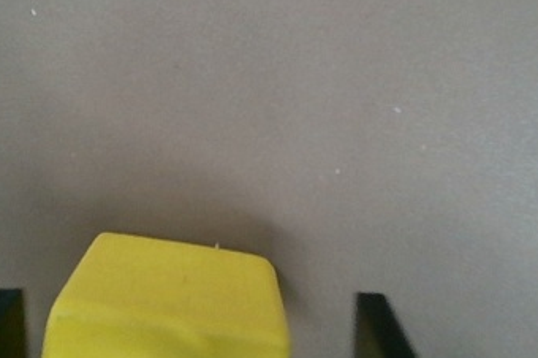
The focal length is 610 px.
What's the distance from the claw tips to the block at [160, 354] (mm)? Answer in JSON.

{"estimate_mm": 47}

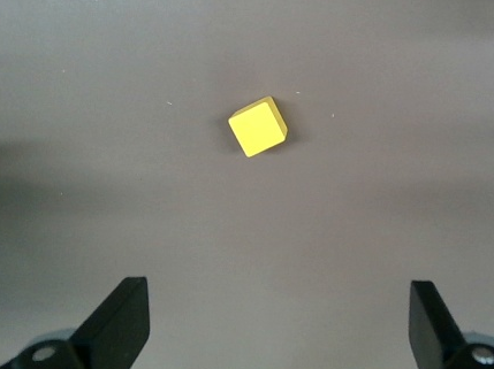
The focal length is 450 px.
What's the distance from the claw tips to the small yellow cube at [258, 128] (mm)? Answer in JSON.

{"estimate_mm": 341}

